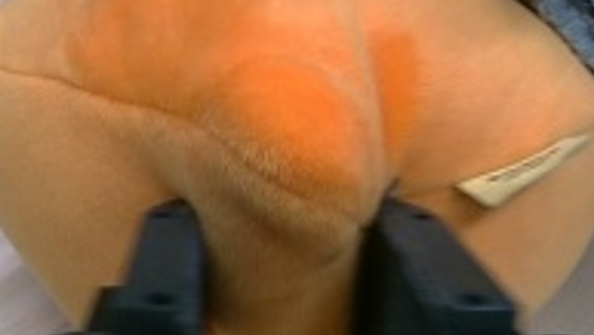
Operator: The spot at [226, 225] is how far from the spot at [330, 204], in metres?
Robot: Roughly 0.015 m
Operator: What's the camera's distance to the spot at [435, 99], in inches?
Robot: Roughly 4.2 in
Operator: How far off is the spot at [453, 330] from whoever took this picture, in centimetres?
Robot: Roughly 7.4 cm
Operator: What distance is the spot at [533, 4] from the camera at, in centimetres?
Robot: Roughly 13.4 cm
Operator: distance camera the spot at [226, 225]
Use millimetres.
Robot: Roughly 89 mm
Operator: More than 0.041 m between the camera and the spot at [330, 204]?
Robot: Yes
